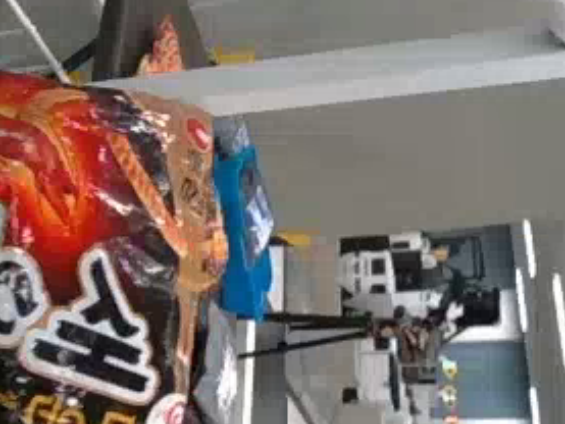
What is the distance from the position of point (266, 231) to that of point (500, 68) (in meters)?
1.404

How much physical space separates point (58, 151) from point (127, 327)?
61 millimetres

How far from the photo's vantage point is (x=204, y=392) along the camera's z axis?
134.2 cm

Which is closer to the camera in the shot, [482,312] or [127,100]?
[127,100]

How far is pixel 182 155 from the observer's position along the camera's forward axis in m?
0.302

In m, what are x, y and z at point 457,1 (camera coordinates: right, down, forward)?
(0.364, -0.446, 1.803)

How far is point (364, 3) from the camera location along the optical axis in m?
1.834

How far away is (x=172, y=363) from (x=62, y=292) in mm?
45

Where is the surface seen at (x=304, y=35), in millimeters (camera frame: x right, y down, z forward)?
(45, -397, 1867)

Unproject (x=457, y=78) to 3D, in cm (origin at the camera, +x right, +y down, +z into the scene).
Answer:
(6.5, -5.0, 31.9)

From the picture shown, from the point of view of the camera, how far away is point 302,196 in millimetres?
2265

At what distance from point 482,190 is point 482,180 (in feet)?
0.139

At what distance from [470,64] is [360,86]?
0.041m

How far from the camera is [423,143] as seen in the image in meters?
2.036

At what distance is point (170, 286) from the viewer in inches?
10.61

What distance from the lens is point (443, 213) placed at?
2.280 metres

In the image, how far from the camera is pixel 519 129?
1.975 metres

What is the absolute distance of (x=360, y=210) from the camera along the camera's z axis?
2299mm

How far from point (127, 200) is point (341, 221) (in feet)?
6.868
